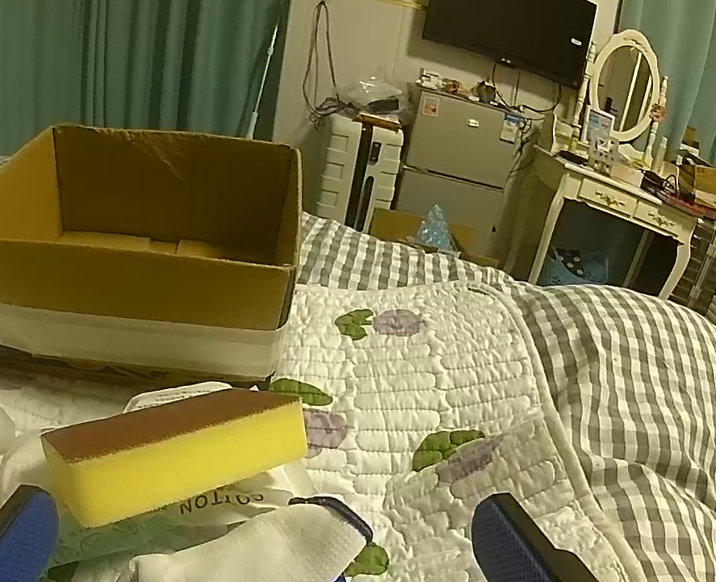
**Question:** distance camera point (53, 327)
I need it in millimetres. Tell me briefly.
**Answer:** 263 millimeters or so.

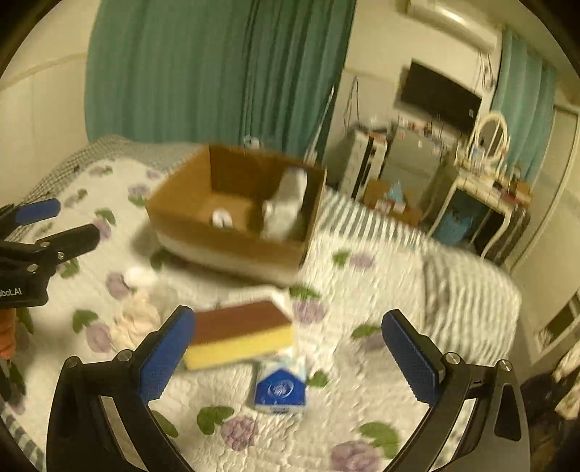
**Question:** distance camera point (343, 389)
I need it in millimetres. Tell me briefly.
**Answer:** 207 millimeters or so.

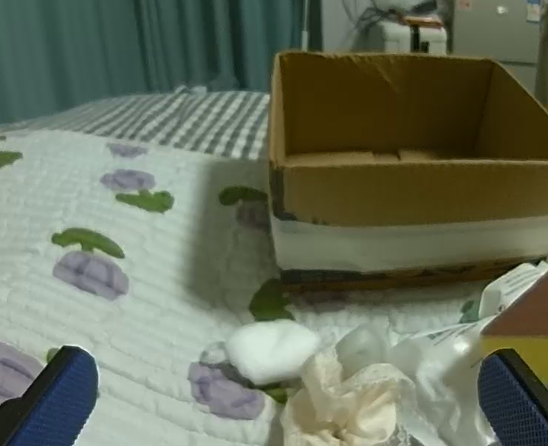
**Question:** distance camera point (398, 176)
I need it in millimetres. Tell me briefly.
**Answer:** 262 millimeters or so.

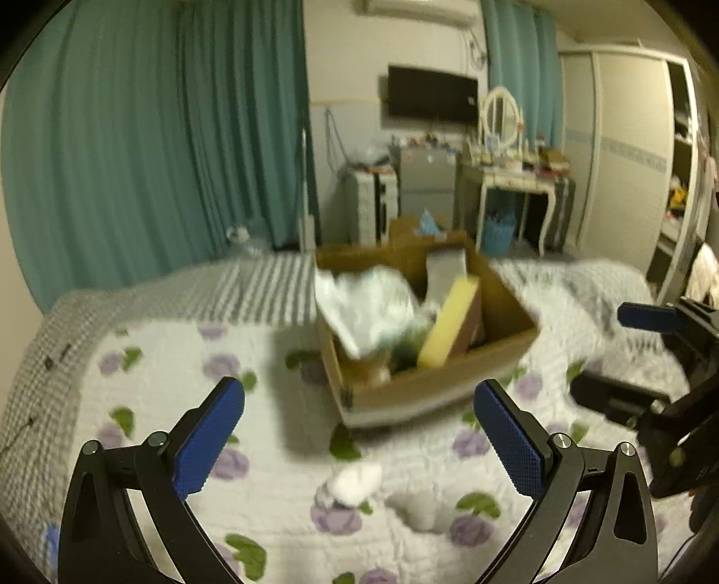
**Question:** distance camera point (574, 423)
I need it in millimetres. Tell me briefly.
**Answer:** 248 millimeters or so.

